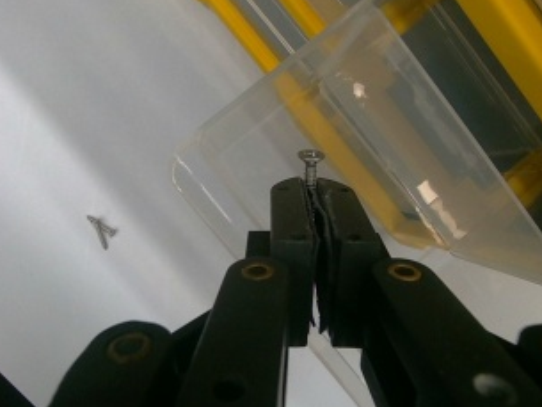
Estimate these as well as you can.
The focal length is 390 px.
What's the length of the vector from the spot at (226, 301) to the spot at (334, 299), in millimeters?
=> 28
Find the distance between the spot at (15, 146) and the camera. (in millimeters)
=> 288
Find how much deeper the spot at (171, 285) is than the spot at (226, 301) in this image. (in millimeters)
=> 237
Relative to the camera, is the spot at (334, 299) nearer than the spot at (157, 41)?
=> yes
